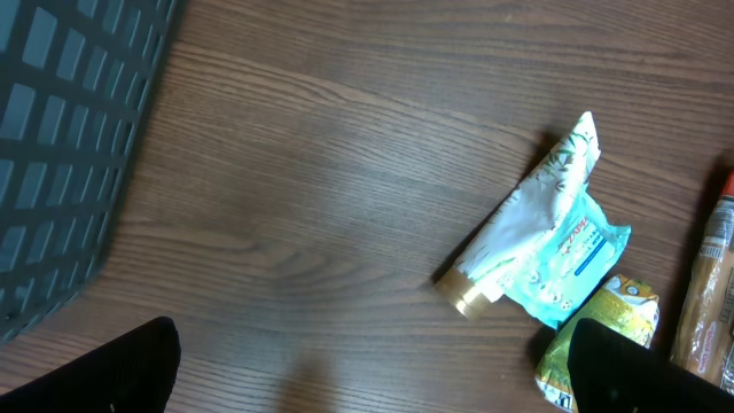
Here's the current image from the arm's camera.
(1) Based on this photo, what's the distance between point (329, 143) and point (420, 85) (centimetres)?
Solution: 10.3 centimeters.
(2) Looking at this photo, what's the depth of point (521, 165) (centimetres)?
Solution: 36.9 centimeters.
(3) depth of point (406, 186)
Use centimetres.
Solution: 36.0 centimeters.
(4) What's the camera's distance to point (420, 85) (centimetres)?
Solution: 35.7 centimeters.
